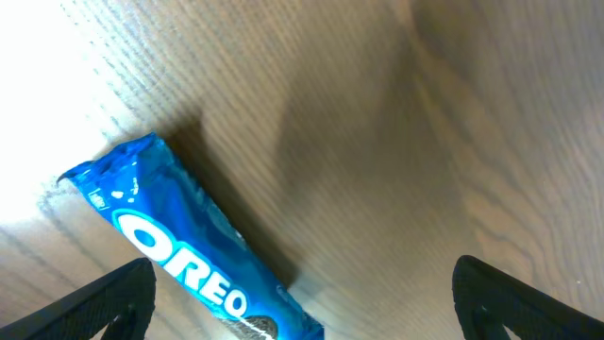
> Tell me the along-axis distance from the gripper's tips to the Oreo pack at x=189, y=250. No need to be exact.
5 centimetres
> The gripper needs to line up with the Oreo pack at x=189, y=250; what side-to-side move does that take? No need to be exact.
Left by 6 centimetres
